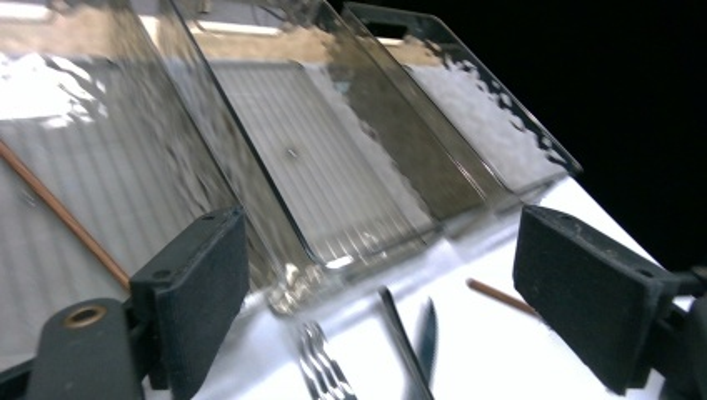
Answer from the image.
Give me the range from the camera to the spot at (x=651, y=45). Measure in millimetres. 819
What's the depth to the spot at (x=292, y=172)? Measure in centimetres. 30.4
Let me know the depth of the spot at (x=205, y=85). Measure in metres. 0.229
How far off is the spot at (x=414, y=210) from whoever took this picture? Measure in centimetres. 32.4
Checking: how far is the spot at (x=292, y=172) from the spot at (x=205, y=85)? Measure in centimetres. 9.9
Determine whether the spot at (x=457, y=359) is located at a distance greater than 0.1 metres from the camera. yes
